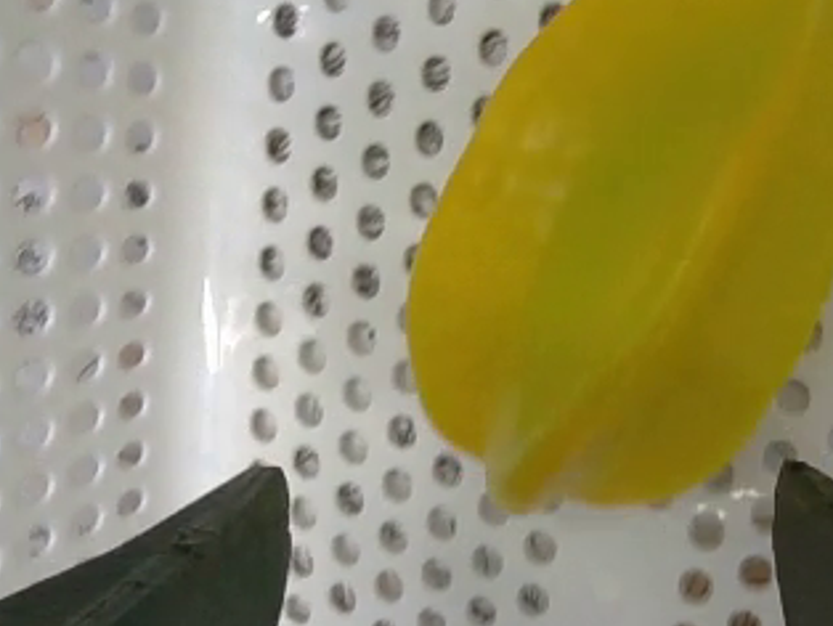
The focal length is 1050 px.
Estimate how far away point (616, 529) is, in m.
0.205
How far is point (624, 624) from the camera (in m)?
0.210
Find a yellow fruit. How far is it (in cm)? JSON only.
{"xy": [640, 226], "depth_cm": 13.9}
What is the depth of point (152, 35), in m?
0.196
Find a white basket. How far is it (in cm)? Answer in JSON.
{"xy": [110, 19], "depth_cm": 18.7}
